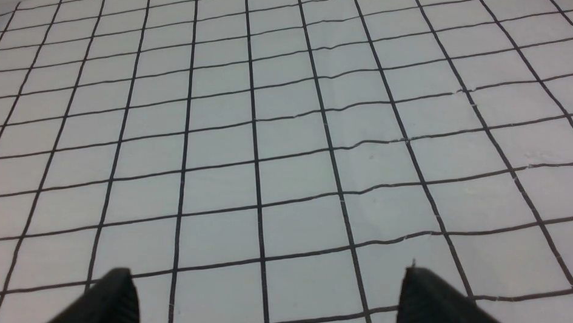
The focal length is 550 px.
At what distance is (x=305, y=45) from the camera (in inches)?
17.09

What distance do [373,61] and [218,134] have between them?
129 mm

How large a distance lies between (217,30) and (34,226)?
9.02 inches

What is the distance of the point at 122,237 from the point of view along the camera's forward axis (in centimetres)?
30.7

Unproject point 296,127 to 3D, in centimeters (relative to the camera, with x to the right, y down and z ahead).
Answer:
(0.6, -2.2, 36.2)

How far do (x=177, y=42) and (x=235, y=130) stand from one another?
0.442 ft

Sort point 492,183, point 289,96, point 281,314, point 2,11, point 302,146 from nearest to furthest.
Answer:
1. point 281,314
2. point 492,183
3. point 302,146
4. point 289,96
5. point 2,11

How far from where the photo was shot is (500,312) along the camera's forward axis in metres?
0.252

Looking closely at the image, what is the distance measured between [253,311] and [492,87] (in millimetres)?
220

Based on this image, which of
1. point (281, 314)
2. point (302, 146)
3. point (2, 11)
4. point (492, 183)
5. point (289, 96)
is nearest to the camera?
point (281, 314)

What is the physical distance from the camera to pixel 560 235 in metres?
0.278

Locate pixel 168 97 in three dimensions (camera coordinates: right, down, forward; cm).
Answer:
(-8.7, -4.8, 40.3)

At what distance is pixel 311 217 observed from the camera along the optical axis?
304 mm

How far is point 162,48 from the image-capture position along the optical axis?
0.455 meters

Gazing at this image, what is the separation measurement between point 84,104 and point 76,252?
14.4 cm

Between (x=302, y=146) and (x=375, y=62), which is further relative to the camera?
(x=375, y=62)

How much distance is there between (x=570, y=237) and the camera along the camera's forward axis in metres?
0.277

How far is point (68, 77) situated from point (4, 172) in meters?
0.109

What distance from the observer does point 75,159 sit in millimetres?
361

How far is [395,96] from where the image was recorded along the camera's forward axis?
0.375 meters

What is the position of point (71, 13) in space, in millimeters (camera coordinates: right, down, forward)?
(-206, -142, 518)

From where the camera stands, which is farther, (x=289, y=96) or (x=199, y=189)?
(x=289, y=96)

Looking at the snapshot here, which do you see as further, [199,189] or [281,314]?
[199,189]
